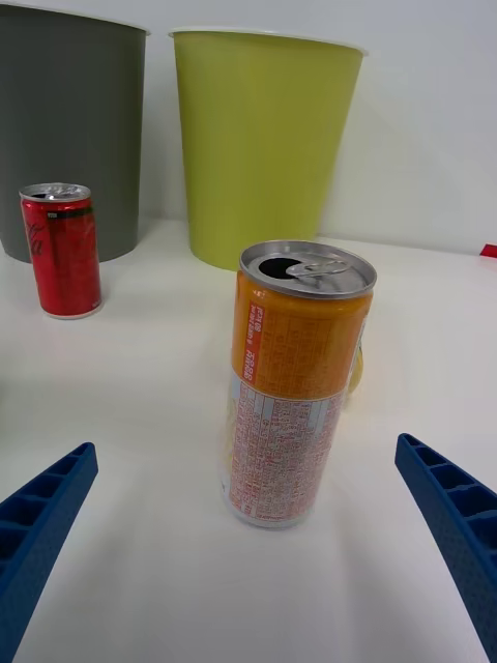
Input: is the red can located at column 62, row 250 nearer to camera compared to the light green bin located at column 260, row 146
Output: yes
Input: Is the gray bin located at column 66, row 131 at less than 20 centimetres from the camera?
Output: no
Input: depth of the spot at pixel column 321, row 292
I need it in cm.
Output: 13.5 centimetres
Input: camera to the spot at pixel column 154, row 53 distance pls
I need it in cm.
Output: 50.7 centimetres
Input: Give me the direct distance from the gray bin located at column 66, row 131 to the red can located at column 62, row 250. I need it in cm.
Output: 13.3 centimetres
